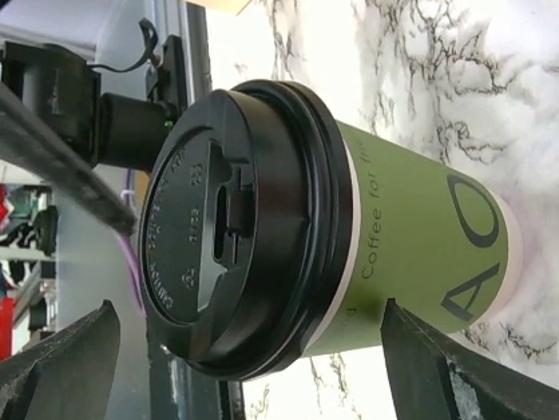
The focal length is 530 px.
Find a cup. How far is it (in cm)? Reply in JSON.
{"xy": [289, 221], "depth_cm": 12.4}
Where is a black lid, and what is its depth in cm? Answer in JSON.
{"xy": [245, 228], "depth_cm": 12.4}
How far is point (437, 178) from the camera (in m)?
0.166
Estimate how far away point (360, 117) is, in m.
0.276
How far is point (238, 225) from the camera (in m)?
0.123
